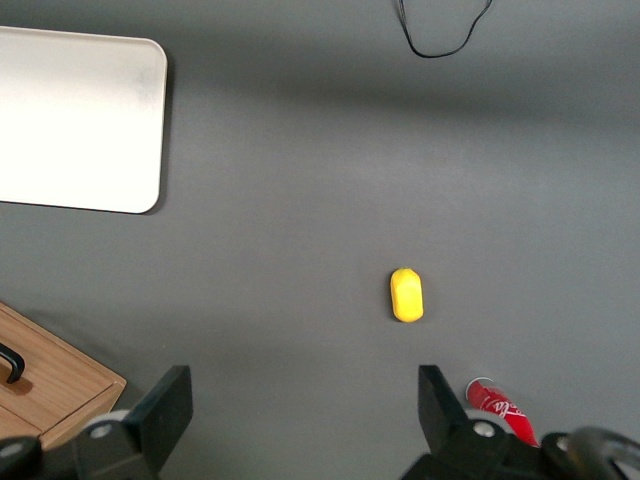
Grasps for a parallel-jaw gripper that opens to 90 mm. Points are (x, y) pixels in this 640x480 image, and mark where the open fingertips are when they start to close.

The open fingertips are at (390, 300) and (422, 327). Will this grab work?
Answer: No

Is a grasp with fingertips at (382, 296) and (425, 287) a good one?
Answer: Yes

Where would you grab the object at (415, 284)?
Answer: [[383, 296], [424, 291]]

